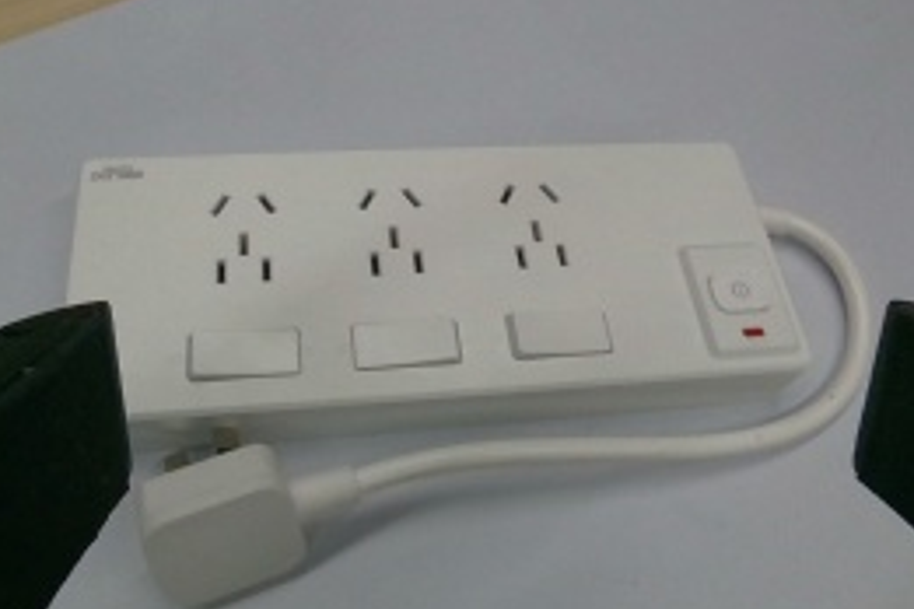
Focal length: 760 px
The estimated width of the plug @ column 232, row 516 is 5 centimeters.
